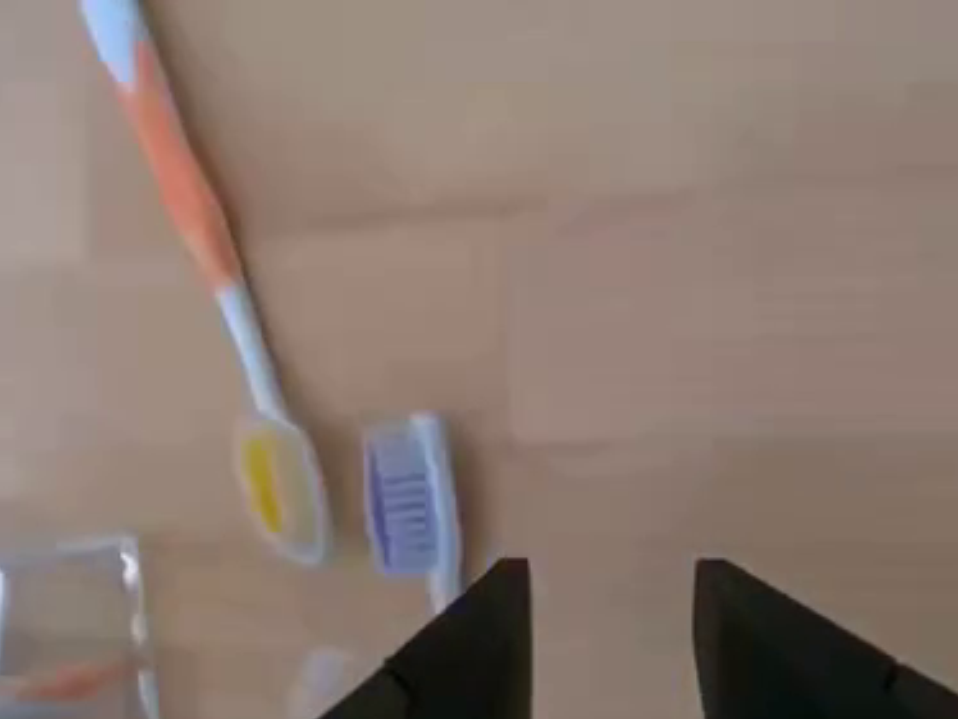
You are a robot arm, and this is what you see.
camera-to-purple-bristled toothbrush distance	17.4 centimetres.
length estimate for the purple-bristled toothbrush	3.3 centimetres.
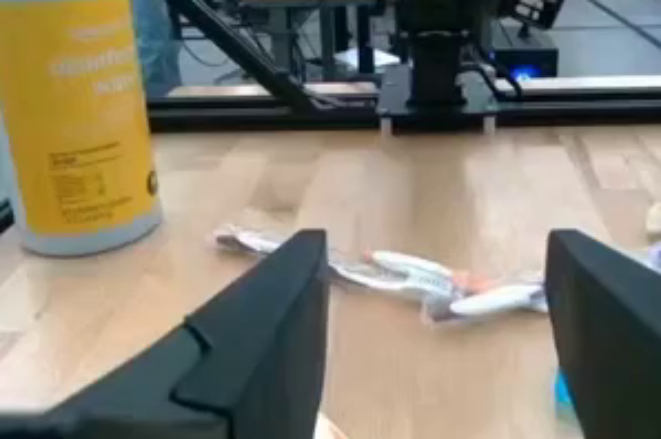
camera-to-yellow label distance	48.8 centimetres.
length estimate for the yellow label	16.3 centimetres.
